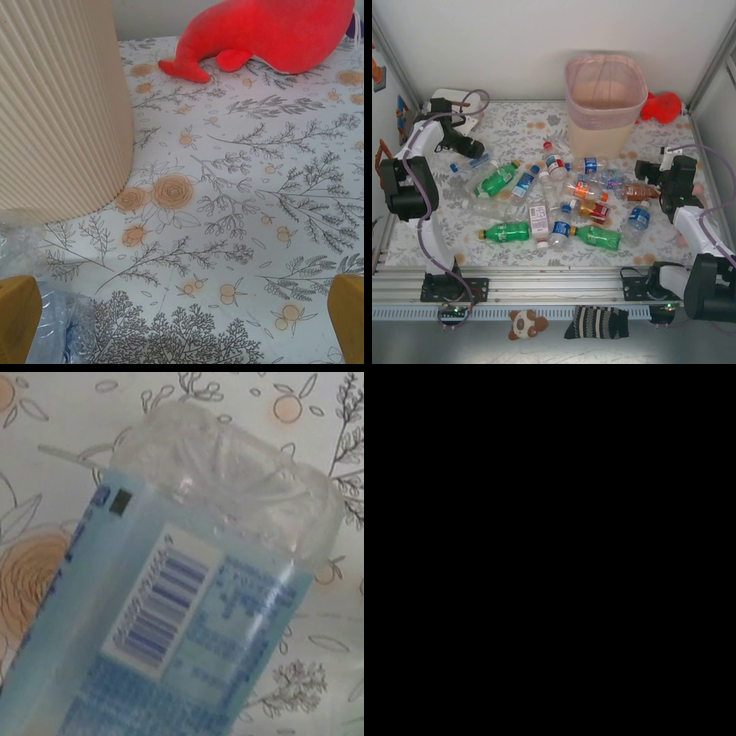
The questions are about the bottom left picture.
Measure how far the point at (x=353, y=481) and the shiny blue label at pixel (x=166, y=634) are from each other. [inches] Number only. 3.7
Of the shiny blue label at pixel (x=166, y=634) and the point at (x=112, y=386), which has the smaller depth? shiny blue label at pixel (x=166, y=634)
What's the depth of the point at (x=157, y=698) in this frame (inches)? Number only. 4.7
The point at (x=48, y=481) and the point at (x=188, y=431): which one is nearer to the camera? point at (x=188, y=431)
